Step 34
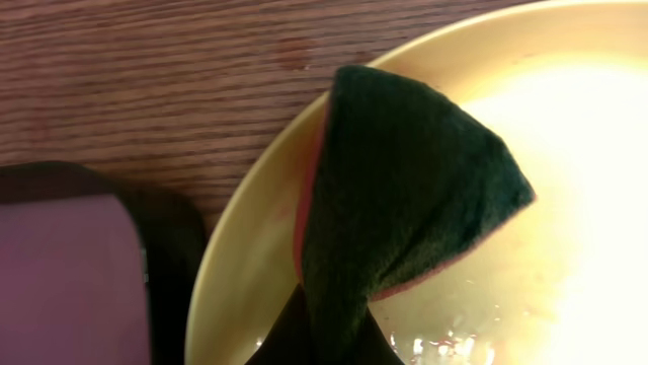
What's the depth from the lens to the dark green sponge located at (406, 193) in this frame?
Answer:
7.2 centimetres.
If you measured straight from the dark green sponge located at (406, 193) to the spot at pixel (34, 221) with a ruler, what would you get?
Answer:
13.9 centimetres.
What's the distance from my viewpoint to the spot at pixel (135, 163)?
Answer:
12.6 centimetres.
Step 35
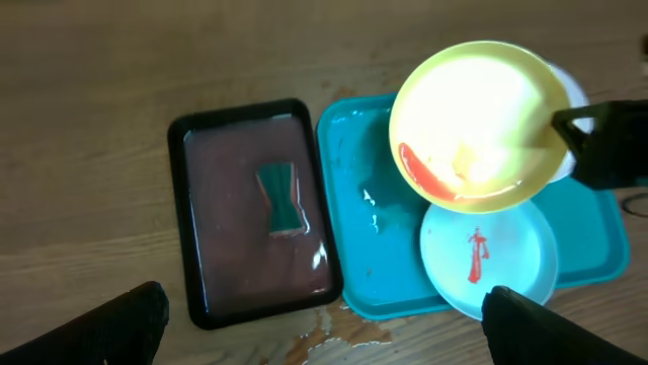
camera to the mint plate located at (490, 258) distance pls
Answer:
44.5 centimetres.
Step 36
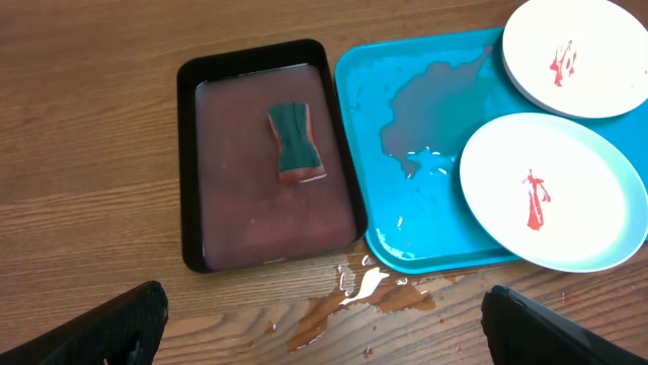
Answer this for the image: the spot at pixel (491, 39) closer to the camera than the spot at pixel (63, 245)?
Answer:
No.
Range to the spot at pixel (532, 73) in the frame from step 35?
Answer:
35.1 centimetres.
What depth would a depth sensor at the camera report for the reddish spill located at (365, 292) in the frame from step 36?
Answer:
33.8 centimetres.
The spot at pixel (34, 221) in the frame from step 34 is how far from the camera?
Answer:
12.4 centimetres.
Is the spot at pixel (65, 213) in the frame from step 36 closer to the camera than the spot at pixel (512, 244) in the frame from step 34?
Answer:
No.
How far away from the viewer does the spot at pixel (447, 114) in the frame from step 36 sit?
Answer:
41.3 centimetres.
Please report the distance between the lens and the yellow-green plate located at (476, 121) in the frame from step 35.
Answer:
36.7 centimetres.
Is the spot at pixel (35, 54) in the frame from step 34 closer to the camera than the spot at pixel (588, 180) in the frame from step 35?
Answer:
Yes.
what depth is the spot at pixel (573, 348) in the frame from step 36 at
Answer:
6.1 centimetres.
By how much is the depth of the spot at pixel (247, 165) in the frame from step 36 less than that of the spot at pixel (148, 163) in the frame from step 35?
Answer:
6.0 centimetres.
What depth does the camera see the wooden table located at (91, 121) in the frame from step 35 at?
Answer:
45.8 centimetres.
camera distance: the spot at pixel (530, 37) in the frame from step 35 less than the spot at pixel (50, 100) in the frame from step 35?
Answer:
No.
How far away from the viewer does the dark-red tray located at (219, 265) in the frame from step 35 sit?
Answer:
42.7 centimetres.
